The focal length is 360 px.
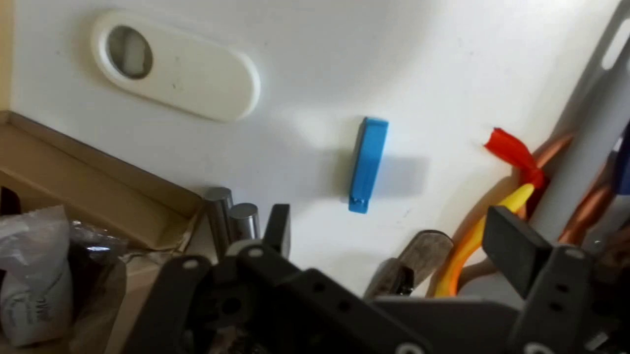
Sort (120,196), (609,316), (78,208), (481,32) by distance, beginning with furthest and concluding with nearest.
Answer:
(120,196)
(78,208)
(481,32)
(609,316)

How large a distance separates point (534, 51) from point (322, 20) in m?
0.115

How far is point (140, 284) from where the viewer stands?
0.763 feet

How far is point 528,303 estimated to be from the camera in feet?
0.283

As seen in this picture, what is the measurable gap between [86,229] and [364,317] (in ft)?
0.647

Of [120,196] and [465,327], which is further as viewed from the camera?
[120,196]

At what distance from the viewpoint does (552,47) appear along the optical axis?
192 millimetres

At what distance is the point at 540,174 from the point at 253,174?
0.179 m

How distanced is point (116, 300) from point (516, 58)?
0.935 ft

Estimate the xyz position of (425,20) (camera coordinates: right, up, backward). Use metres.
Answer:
(0.058, 0.085, -0.193)

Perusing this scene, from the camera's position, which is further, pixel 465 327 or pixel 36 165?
pixel 36 165

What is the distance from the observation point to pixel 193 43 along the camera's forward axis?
20.6cm

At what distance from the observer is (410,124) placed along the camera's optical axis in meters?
0.219

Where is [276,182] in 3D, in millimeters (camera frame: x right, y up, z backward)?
(-28, -2, -249)

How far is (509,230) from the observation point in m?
0.138

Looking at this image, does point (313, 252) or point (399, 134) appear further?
point (313, 252)

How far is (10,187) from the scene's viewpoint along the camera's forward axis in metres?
0.226

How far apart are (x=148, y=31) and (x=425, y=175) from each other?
18.7 centimetres

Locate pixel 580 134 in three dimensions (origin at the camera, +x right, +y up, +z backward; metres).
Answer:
(0.144, 0.024, -0.198)

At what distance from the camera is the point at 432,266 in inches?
10.15

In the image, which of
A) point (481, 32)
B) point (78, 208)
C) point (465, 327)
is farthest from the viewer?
point (78, 208)

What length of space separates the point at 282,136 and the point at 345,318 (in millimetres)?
165

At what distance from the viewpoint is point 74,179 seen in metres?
0.239
